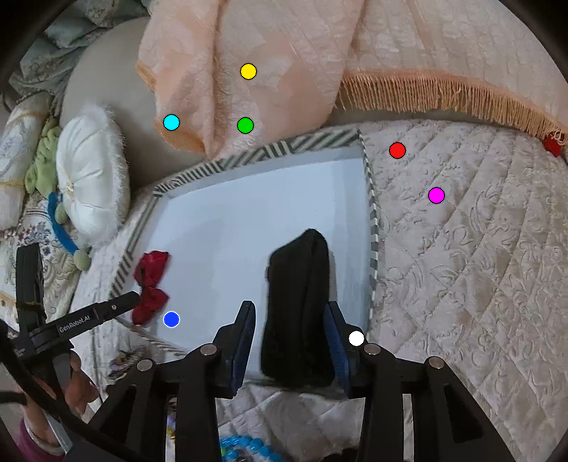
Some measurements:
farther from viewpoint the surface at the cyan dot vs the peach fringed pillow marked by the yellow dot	the surface at the cyan dot
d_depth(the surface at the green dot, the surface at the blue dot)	3.0 in
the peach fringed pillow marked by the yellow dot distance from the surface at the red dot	8.6 in
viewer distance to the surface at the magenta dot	6.3 in
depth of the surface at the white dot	3.3 in
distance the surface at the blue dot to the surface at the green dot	11.2 in
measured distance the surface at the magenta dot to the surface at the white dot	6.2 in
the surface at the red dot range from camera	7.9 in
